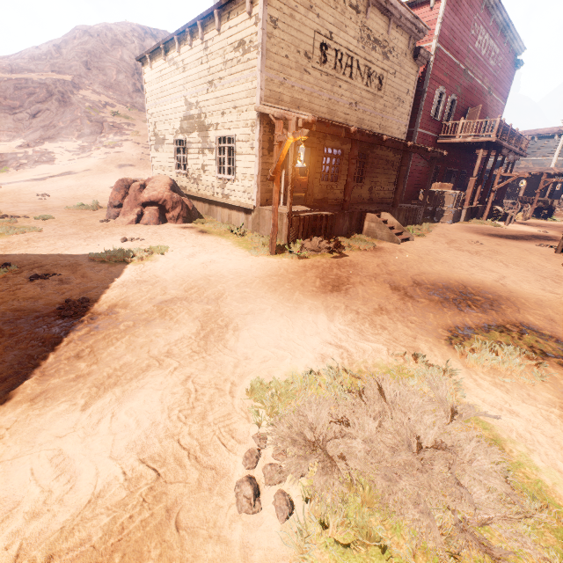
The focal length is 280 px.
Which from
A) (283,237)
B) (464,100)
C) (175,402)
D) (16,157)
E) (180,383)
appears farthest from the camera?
(16,157)

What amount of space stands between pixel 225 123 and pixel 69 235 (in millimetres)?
6530

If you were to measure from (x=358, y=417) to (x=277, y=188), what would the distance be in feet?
20.5

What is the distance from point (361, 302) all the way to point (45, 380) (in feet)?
15.8

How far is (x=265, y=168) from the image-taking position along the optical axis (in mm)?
9852

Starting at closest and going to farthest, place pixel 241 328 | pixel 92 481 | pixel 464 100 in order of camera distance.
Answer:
1. pixel 92 481
2. pixel 241 328
3. pixel 464 100

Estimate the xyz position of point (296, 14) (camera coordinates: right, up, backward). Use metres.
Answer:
(0.48, 8.41, -8.87)

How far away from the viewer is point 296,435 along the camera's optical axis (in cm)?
229

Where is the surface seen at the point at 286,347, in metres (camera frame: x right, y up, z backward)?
(0.07, -0.91, -3.91)

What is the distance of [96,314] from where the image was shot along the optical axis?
4367 mm

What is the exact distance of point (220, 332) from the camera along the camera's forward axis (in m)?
4.13

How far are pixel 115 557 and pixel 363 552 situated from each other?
1505mm

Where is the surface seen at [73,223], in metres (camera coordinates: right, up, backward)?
(-7.56, 2.13, -10.23)

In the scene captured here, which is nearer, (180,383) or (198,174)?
(180,383)

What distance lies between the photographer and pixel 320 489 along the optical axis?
1959 mm

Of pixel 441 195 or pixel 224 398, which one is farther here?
pixel 441 195

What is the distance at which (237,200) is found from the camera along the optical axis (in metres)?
10.9

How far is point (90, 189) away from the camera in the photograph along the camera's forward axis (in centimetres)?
1819

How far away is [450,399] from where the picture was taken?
305 cm

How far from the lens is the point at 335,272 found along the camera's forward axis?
7.05 m

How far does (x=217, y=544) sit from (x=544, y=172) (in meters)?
35.0

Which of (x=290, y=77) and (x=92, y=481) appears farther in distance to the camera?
(x=290, y=77)

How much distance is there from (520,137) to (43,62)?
5877 cm
